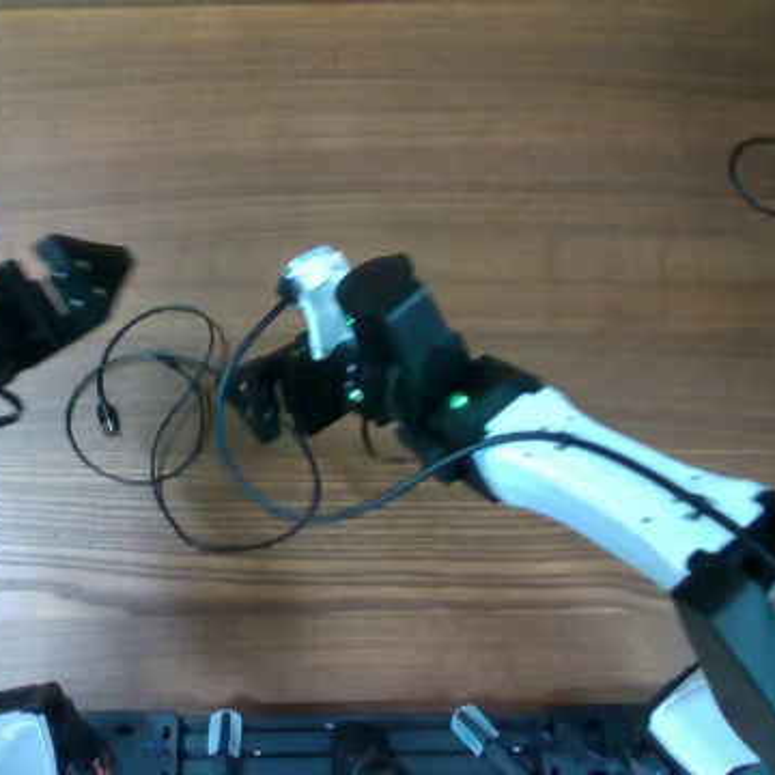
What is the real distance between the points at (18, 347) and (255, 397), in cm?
18.0
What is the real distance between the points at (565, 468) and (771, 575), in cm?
11.7
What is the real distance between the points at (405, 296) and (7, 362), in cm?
26.1
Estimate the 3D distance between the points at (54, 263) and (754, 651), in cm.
45.8
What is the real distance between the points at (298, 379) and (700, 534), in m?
0.341
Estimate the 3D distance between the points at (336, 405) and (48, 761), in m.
0.322
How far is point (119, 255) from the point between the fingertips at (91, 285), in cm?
5.4
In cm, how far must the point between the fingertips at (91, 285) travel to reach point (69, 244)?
9.1
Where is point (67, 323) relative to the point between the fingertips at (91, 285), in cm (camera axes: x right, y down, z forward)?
0.4, 3.4, -8.7
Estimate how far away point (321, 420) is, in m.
0.757
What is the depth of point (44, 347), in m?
0.635
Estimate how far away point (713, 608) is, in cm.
43.0
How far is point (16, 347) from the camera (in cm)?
64.1
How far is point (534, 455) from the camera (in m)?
0.565
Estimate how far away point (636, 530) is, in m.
0.497
